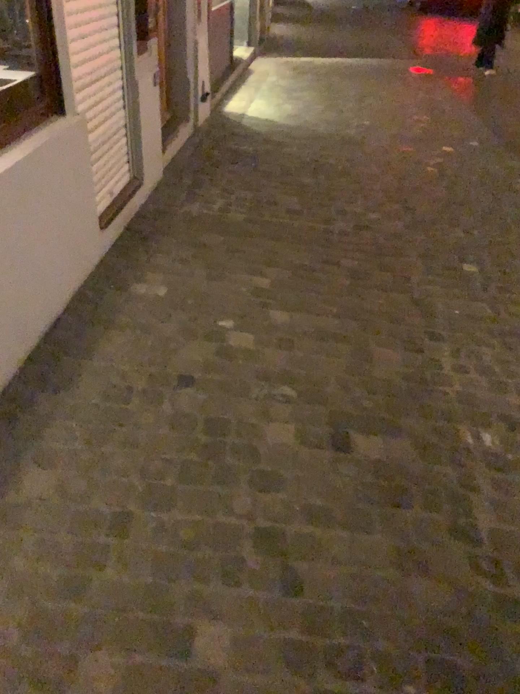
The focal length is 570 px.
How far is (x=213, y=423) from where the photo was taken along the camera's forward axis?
1874 millimetres

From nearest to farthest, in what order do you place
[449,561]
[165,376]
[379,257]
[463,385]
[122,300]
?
1. [449,561]
2. [165,376]
3. [463,385]
4. [122,300]
5. [379,257]

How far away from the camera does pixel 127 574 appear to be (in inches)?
54.7

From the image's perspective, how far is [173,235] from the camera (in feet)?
10.1

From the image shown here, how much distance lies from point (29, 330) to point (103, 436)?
23.4 inches

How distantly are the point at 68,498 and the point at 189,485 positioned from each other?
1.10 feet

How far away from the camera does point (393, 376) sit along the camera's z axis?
219 cm

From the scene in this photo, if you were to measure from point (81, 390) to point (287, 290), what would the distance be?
114 centimetres

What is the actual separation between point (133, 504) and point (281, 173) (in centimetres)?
309

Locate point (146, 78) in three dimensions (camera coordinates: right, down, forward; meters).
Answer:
(-0.65, -1.50, 3.29)

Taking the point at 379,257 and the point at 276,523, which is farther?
the point at 379,257

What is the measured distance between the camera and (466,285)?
2916 millimetres

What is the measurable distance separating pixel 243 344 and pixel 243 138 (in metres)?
3.07

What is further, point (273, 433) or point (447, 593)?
point (273, 433)

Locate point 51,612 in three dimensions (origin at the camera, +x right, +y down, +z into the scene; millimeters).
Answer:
(-472, 620, 1295)

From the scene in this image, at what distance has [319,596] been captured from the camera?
1.39 meters

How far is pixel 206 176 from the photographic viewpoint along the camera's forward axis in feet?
12.9

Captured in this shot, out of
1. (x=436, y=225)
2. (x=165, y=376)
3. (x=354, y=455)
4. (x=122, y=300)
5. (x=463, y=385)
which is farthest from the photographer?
(x=436, y=225)

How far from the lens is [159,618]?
1.31 meters

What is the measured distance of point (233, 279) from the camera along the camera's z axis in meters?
2.74

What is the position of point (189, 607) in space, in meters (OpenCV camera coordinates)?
(-0.16, 0.63, 1.33)

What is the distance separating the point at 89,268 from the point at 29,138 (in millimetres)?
724

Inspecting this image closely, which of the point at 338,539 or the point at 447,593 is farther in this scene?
the point at 338,539
